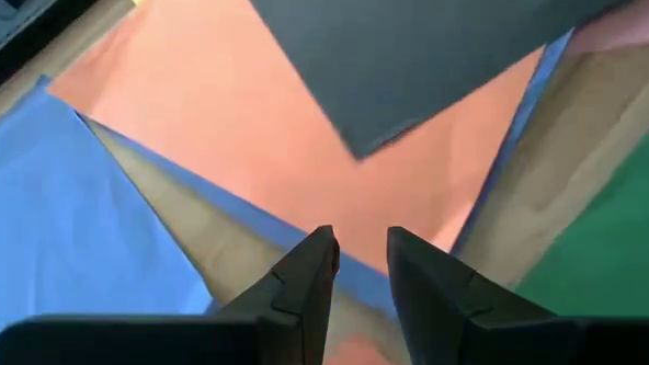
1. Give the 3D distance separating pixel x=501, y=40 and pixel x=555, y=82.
Roughly 3.6 centimeters.
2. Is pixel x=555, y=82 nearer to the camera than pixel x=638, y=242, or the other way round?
Pixel x=638, y=242.
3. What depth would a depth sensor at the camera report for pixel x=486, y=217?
Roughly 15.4 centimeters.
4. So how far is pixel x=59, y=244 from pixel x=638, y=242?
Roughly 29.2 centimeters.
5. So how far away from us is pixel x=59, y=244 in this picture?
Roughly 21.3 centimeters.
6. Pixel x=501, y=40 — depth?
Roughly 18.6 centimeters.
